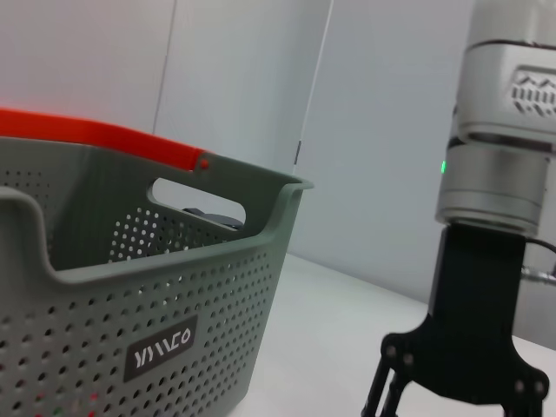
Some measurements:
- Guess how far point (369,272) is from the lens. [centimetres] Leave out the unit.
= 91.2
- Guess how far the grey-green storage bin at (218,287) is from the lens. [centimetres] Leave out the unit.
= 33.2
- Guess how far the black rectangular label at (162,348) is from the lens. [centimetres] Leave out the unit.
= 29.4
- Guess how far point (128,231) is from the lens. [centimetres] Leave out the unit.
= 52.8
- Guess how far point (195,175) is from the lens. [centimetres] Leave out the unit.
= 49.7
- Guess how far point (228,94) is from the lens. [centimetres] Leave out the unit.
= 72.7
